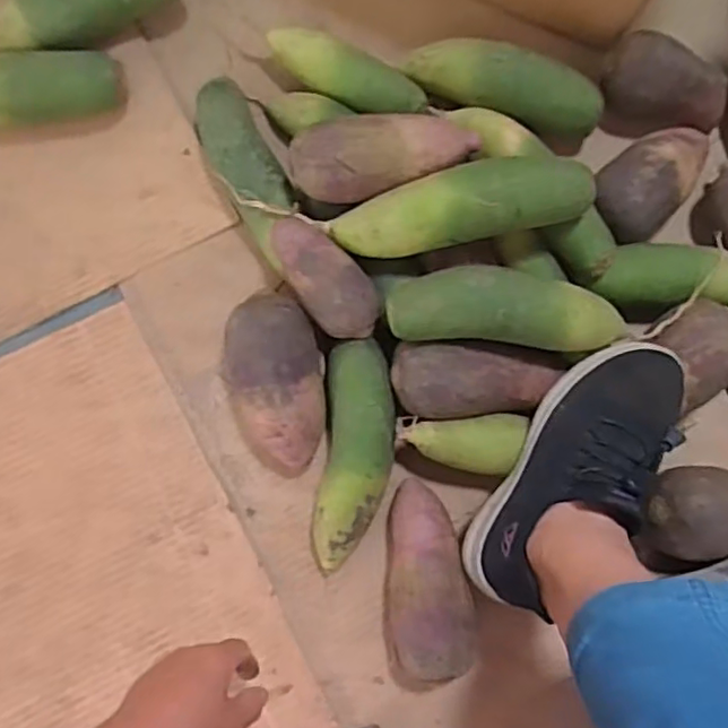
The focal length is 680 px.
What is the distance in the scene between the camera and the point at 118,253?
63.9cm

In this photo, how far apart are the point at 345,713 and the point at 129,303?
41.7 centimetres

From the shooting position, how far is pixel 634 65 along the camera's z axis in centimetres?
61.8

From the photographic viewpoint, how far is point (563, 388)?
0.57 metres

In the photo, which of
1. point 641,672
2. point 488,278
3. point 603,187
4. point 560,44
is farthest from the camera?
point 560,44

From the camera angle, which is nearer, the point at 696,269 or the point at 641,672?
the point at 641,672

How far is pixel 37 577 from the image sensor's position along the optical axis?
60.8cm

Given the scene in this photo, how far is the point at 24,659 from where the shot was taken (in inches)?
23.50

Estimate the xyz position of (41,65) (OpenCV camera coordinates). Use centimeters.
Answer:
(-28.1, -26.1, 59.7)

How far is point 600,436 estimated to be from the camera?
53.9 cm

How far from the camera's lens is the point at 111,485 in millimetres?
620

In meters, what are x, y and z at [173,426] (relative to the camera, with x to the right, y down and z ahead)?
(-0.174, 0.057, 0.626)

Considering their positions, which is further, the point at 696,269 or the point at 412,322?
the point at 696,269

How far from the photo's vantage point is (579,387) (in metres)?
0.56

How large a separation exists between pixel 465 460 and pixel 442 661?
0.529 feet

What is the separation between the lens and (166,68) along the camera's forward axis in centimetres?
65.1

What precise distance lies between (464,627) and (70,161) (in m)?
0.55

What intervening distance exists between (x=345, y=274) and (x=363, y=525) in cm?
21.5

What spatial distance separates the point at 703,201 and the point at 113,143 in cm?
57.0

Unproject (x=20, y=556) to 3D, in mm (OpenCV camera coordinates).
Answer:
(-304, 171, 608)

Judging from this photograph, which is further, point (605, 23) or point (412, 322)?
point (605, 23)

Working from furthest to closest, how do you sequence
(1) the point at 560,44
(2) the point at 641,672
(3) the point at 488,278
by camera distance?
(1) the point at 560,44 > (3) the point at 488,278 > (2) the point at 641,672

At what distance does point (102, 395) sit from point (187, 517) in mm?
136
